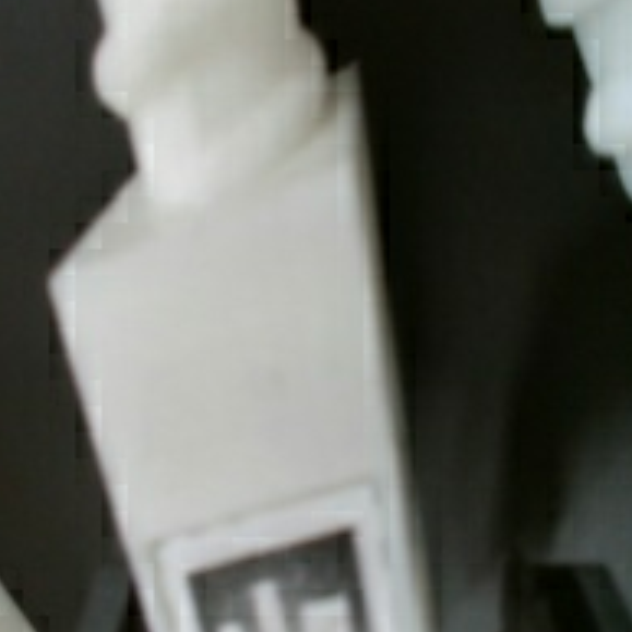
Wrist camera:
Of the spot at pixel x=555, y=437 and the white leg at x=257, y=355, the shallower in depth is the white leg at x=257, y=355.
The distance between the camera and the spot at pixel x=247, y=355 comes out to 0.051 metres.
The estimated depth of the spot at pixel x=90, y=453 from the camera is 0.090 metres.
